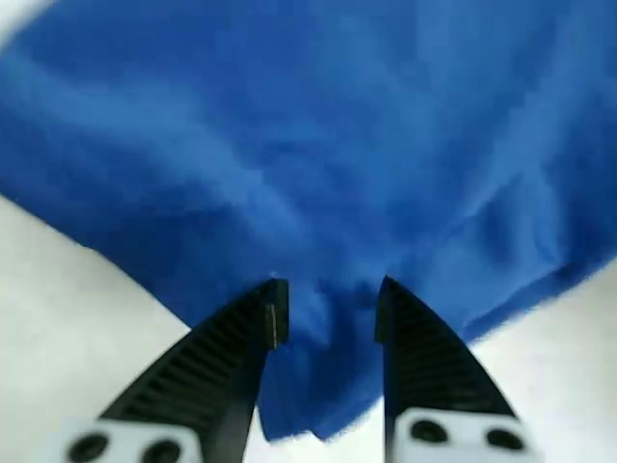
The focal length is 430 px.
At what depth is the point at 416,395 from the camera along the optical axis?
0.09 metres

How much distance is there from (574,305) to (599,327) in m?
0.02

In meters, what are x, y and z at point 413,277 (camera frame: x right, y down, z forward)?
(0.033, 0.014, 0.136)

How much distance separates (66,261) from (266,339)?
0.07 metres

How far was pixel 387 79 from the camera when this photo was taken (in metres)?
0.12

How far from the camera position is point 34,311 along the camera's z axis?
0.488 feet

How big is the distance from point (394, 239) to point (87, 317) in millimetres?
108

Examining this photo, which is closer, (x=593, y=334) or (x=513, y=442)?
(x=513, y=442)

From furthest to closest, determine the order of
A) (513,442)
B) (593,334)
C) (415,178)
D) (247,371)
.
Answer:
(593,334)
(415,178)
(247,371)
(513,442)

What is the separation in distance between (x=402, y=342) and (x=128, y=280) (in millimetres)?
92

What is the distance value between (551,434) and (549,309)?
0.241 ft

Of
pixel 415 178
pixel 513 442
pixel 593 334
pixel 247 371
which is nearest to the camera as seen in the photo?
pixel 513 442

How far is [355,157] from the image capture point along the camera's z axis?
0.411 ft

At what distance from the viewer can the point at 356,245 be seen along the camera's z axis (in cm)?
13.3

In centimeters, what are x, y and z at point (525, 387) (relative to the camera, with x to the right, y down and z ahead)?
(8.7, 6.2, 17.5)

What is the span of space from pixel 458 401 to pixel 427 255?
2.29 inches

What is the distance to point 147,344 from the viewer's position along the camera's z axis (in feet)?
0.52

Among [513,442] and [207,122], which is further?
[207,122]

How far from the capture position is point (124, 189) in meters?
0.12

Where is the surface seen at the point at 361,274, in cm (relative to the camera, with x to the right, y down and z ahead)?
(1.6, 1.3, 13.5)

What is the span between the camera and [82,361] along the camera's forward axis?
160 millimetres

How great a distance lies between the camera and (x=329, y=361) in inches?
5.64

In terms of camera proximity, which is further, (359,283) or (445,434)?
(359,283)
